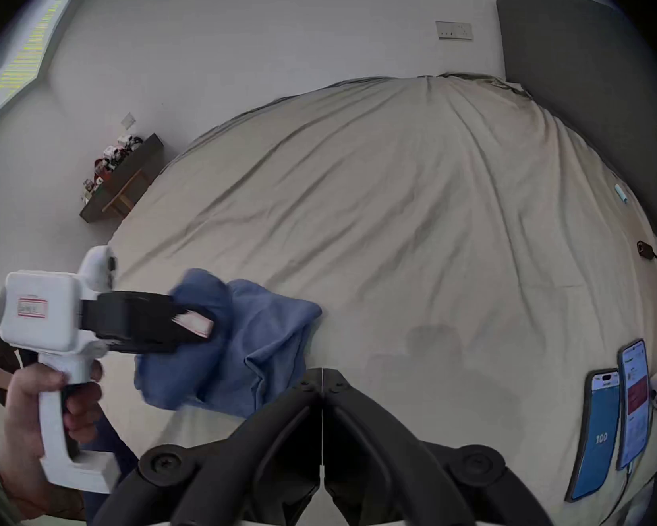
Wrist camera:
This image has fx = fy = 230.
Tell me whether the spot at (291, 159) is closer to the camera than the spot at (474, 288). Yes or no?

No.

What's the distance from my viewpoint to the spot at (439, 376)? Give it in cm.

17.6 cm.

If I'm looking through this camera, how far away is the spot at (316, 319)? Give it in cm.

24.7 cm.

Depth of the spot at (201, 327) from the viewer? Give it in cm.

17.9 cm.

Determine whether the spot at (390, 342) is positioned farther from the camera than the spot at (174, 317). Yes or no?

Yes.

